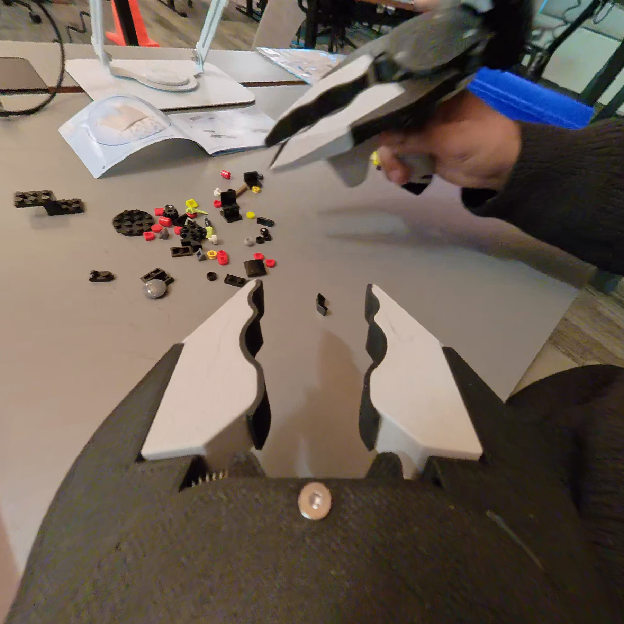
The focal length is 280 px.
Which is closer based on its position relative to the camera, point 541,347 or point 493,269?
point 541,347

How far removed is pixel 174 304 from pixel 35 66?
45.1 cm

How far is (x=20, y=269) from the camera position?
206 mm

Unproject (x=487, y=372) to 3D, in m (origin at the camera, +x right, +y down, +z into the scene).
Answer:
(0.145, 0.049, 0.227)

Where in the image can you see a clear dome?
(126, 119)

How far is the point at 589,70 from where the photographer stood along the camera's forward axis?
4251 millimetres

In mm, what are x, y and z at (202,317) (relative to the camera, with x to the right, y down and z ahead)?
(-81, 4, 210)

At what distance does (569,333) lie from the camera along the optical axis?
4.242 ft

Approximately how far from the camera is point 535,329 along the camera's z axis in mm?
266

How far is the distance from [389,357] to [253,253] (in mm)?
200

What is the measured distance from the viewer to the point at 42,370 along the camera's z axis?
17.0 cm

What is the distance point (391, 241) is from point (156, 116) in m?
0.296

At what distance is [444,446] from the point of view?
2.45 inches

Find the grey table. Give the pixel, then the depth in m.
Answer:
(77, 356), 0.178 m

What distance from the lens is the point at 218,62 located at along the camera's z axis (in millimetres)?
526

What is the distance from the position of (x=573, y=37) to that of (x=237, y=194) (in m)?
7.242

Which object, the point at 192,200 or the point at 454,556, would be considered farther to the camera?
the point at 192,200

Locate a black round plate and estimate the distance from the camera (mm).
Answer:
[133, 222], 249 mm

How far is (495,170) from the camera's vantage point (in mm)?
236

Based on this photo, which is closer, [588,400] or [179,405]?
[179,405]

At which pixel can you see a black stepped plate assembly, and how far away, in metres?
(48, 202), 0.231 metres

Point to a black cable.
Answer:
[62,61]

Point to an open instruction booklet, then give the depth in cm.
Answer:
[160, 137], 29.3 cm
